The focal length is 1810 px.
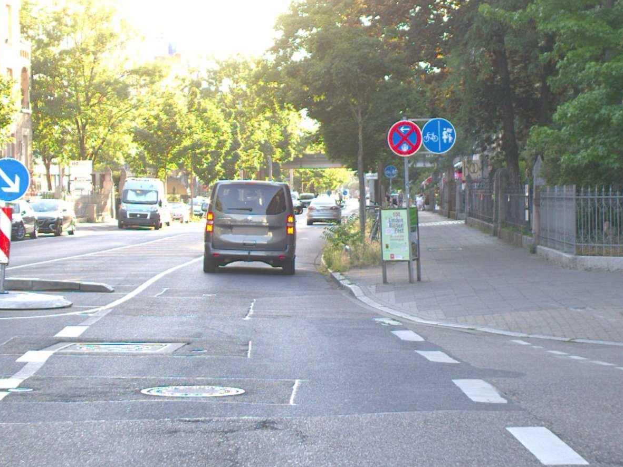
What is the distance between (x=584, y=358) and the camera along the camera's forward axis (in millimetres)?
17061

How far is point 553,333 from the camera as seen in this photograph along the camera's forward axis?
19.9 meters

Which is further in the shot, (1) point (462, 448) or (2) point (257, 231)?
(2) point (257, 231)

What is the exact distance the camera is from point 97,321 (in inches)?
838

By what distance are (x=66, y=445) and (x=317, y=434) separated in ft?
5.39

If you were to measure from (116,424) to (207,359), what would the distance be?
15.8ft

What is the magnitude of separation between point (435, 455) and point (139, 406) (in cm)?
299

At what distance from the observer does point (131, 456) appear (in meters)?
10.4

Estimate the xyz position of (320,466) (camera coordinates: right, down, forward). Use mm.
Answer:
(51, 1291, 10113)

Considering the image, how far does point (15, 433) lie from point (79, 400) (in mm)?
1748

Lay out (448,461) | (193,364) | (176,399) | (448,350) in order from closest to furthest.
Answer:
1. (448,461)
2. (176,399)
3. (193,364)
4. (448,350)

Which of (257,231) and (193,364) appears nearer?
(193,364)

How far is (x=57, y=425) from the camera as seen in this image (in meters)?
12.0

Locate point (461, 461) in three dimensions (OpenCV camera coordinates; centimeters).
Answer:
(84, 128, 1021)

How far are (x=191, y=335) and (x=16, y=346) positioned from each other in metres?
2.36

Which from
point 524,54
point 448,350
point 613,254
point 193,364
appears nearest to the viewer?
point 193,364

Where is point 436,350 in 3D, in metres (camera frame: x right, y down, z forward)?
(1.24, 1.15, 17.94)

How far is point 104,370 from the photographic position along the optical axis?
15.6m

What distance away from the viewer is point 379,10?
49886 millimetres

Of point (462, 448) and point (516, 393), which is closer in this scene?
point (462, 448)

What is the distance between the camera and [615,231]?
36.8m

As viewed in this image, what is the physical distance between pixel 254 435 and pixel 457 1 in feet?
125

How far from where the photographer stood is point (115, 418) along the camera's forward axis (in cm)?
1226
